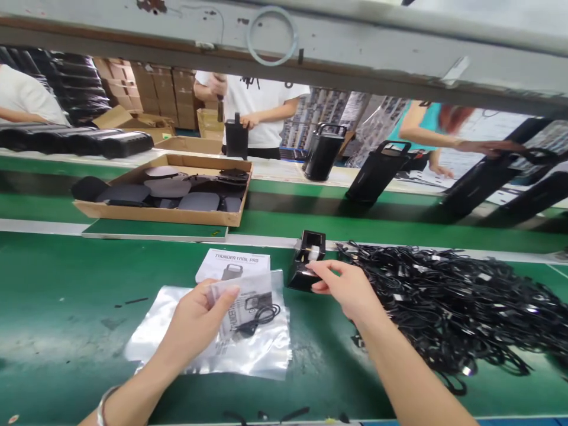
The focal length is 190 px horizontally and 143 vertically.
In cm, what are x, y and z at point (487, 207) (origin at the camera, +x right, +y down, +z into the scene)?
(101.5, -3.9, 99.2)

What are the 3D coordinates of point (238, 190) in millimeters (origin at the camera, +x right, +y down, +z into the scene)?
(-127, -84, 508)

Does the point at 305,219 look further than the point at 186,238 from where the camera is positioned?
Yes

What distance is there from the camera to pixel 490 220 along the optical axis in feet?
2.986

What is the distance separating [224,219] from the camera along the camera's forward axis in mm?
416

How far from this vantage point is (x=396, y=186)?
0.910 metres

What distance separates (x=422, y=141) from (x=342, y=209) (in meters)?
0.434

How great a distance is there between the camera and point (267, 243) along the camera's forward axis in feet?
1.439

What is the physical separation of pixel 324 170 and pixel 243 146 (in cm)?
39.1

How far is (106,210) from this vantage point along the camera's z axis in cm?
36.9

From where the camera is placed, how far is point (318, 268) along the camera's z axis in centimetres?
29.0

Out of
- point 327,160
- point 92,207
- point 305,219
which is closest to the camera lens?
point 92,207

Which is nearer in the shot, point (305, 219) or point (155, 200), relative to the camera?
point (155, 200)

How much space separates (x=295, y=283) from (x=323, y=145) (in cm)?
65.6

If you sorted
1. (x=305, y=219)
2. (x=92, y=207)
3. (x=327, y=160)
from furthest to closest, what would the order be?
1. (x=305, y=219)
2. (x=327, y=160)
3. (x=92, y=207)

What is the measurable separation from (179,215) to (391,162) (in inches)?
25.30

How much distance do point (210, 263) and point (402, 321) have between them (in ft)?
1.140

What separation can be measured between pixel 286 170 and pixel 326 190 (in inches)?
9.01

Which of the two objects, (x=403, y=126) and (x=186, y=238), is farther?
(x=403, y=126)

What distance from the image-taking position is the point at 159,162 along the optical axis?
65.1cm

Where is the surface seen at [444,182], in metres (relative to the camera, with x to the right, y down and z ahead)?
(0.863, -0.219, 1.059)

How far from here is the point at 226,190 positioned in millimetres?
486

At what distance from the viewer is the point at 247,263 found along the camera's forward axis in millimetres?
359
